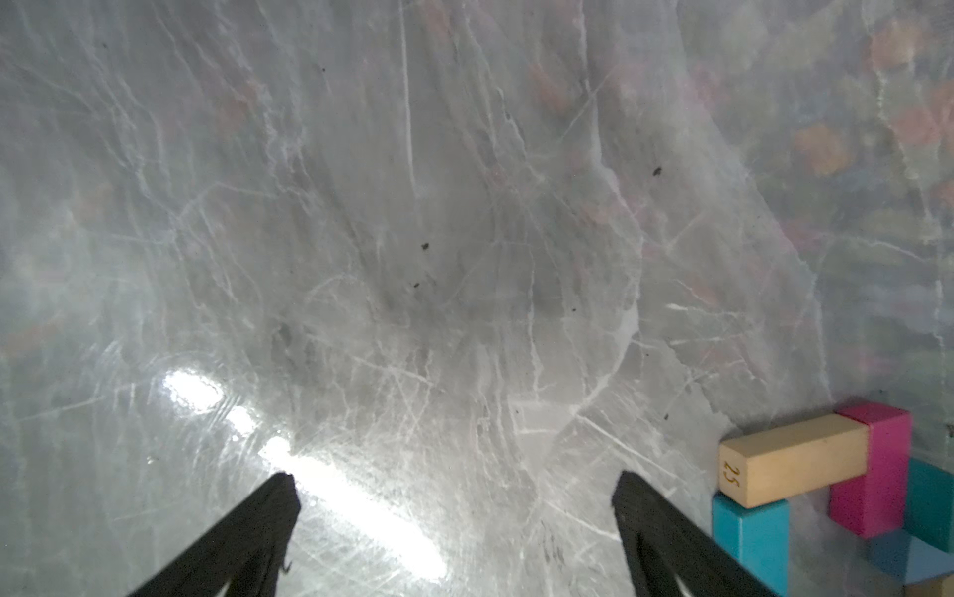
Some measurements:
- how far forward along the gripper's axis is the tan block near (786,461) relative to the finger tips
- Approx. 4.6 cm.
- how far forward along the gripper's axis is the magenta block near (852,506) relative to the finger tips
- Approx. 4.9 cm.
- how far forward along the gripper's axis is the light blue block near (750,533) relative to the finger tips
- Approx. 3.2 cm.
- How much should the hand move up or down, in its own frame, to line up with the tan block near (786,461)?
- You'd move 4.7 cm down.
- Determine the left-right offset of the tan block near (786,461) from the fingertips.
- Around 15.3 cm to the right.
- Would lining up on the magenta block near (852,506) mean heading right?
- yes
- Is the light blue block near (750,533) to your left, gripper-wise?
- no
